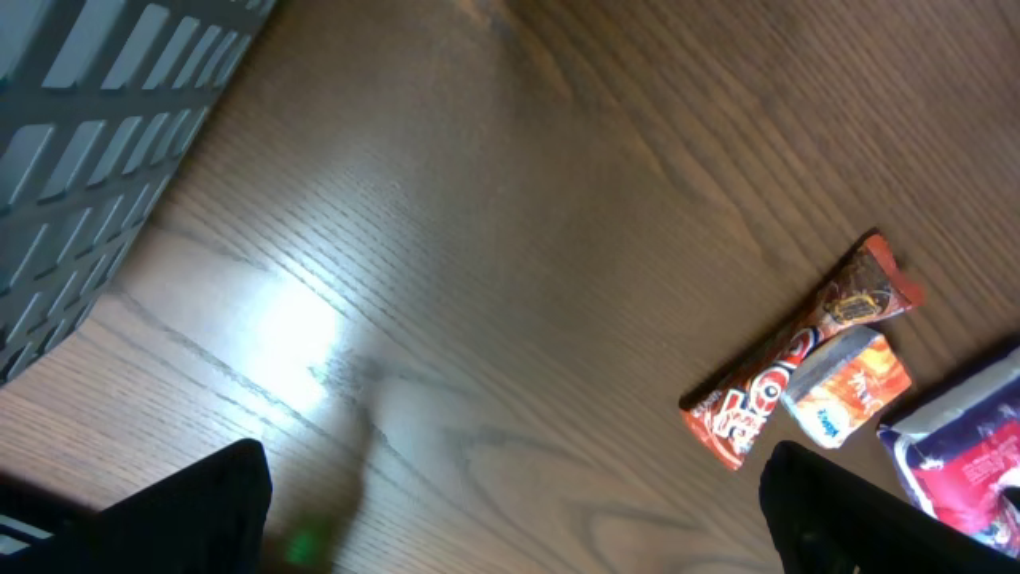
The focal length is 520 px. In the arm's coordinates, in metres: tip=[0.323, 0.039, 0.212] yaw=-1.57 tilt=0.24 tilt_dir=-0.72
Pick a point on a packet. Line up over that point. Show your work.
Packet: at (869, 294)
Where the gripper would land: (453, 242)
Offset right in the image ≈ 0.256 m
Offset up in the image ≈ -0.032 m
Image right, in the arm's axes = (cos(yaw), sin(yaw)) = (cos(-1.57), sin(-1.57)) = (0.001, -1.000)
Image up, in the arm's axes = (-sin(yaw), cos(yaw)) = (1.000, 0.001)
Move = offset right × image right + offset up × image up = 0.256 × (0.001, -1.000) + (-0.032) × (1.000, 0.001) = (-0.032, -0.256) m
New position = tip + move = (0.323, 0.039) + (-0.032, -0.256) = (0.291, -0.217) m
Distance to move = √((-0.032)² + (-0.256)²) = 0.258 m
Already lined up (within 0.02 m)? 0.258 ≥ 0.02, so no
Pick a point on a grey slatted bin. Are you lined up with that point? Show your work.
Grey slatted bin: at (118, 66)
Where the gripper would land: (453, 242)
Offset right in the image ≈ -0.102 m
Offset up in the image ≈ 0.079 m
Image right, in the arm's axes = (cos(yaw), sin(yaw)) = (cos(-1.57), sin(-1.57)) = (0.001, -1.000)
Image up, in the arm's axes = (-sin(yaw), cos(yaw)) = (1.000, 0.001)
Move = offset right × image right + offset up × image up = -0.102 × (0.001, -1.000) + 0.079 × (1.000, 0.001) = (0.079, 0.102) m
New position = tip + move = (0.323, 0.039) + (0.079, 0.102) = (0.402, 0.141) m
Distance to move = √(0.079² + 0.102²) = 0.129 m
Lined up (within 0.02 m)? 0.129 ≥ 0.02, so no
